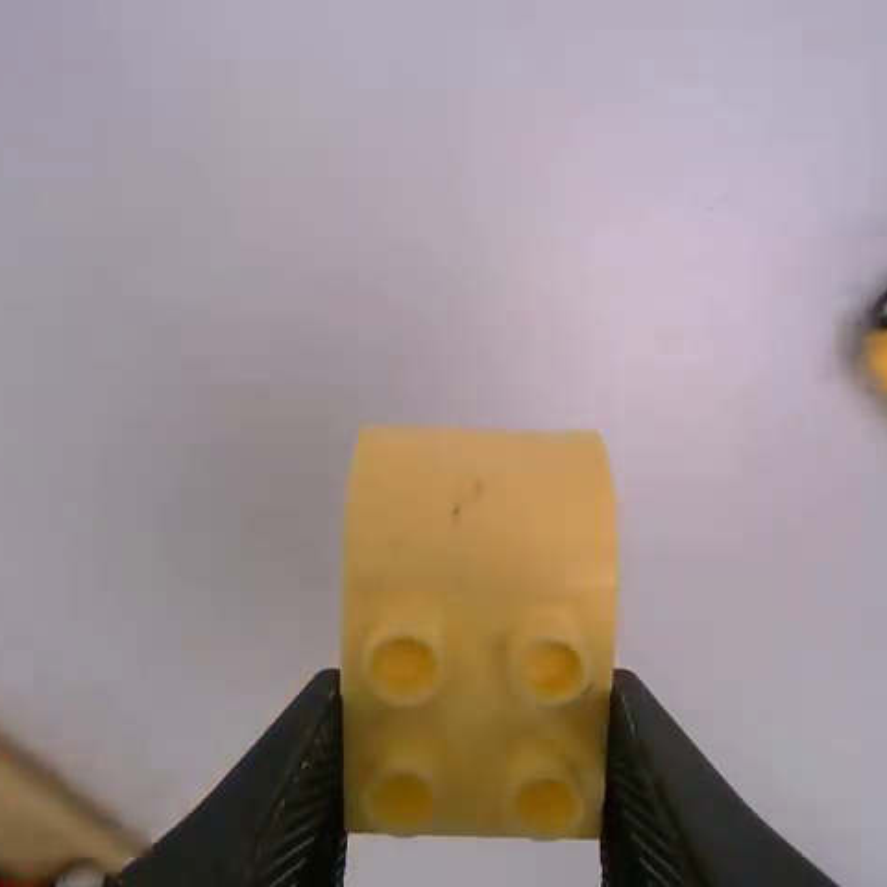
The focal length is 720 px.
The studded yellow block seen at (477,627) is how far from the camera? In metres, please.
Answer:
~0.082 meters
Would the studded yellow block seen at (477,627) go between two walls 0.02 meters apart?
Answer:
no
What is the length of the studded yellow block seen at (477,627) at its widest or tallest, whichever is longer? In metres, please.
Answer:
~0.049 meters
